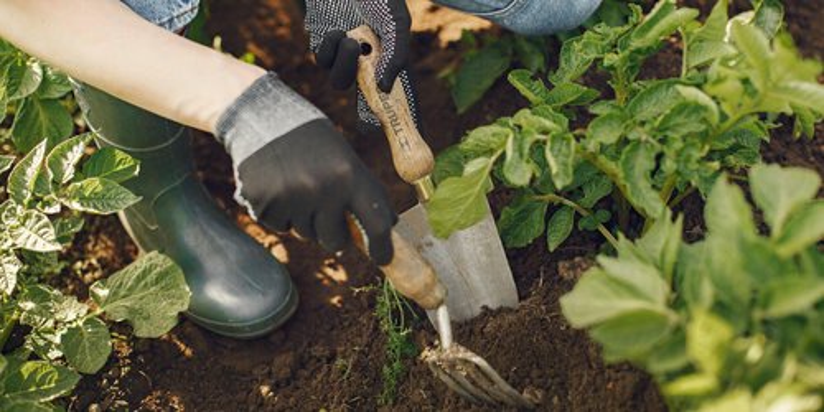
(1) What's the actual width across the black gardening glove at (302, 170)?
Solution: Around 0.1 m, I'd say.
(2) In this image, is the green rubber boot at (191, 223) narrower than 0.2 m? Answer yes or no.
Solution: yes
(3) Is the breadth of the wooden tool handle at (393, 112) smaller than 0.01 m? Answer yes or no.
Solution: no
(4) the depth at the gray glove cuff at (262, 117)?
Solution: That's 1.2 m.
